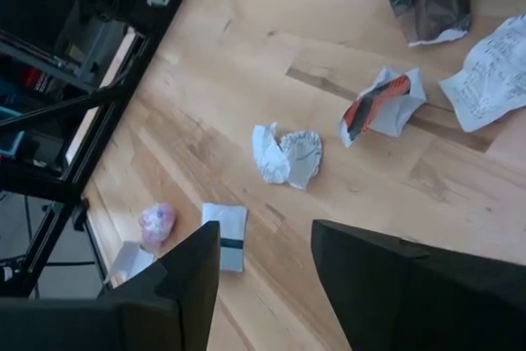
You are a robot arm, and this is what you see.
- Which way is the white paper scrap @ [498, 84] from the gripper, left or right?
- To reach the white paper scrap @ [498, 84], the hand has to go right.
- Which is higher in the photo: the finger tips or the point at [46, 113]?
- The point at [46, 113] is higher in the photo.
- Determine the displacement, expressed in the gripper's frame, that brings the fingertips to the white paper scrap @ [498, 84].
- The fingertips will meet the white paper scrap @ [498, 84] after a gripper-frame move of 15.5 centimetres to the right, 4.2 centimetres up and 11.0 centimetres forward.
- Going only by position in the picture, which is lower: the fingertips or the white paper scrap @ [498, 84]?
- The fingertips are lower in the picture.
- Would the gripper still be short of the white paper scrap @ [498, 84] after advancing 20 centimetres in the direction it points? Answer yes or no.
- No.
